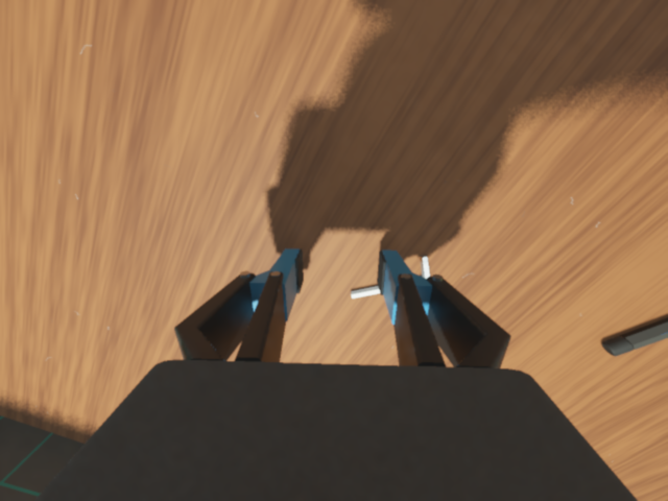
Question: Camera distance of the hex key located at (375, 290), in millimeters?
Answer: About 170 millimeters.

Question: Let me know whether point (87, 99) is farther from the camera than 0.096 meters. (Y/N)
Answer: Y

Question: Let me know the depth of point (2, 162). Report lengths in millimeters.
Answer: 151 millimeters from the camera.

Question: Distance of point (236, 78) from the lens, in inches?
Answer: Approximately 5.1 inches.

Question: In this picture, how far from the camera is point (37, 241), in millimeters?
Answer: It's about 172 millimeters away.

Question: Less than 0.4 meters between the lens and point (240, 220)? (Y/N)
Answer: Y

